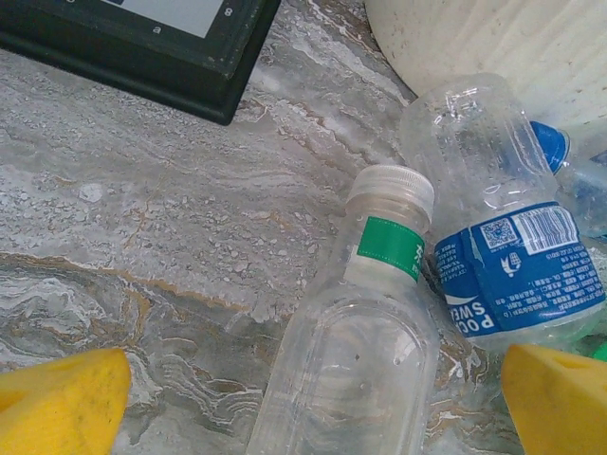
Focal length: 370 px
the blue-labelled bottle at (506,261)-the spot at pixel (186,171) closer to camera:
the blue-labelled bottle at (506,261)
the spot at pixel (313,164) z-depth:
21.3 cm
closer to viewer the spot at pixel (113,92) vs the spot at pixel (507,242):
the spot at pixel (507,242)
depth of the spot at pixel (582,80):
18.0 cm
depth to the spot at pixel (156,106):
20.4 cm
